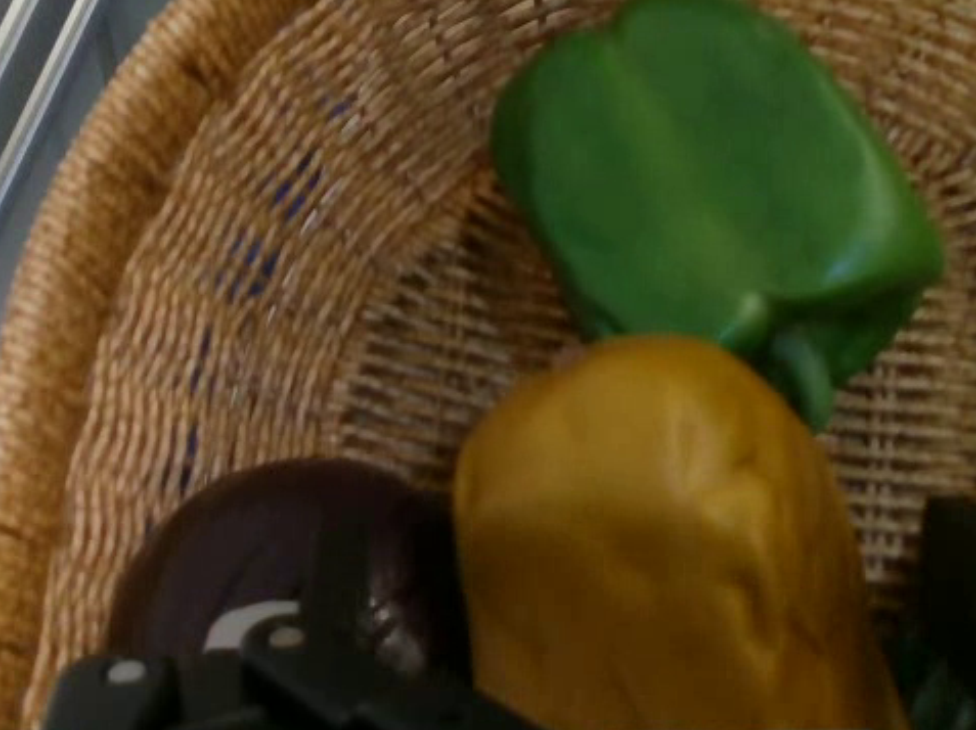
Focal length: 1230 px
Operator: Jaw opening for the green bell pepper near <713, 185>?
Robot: Around 86 millimetres, I'd say.
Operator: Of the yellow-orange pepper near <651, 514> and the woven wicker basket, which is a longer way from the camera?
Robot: The woven wicker basket, by depth.
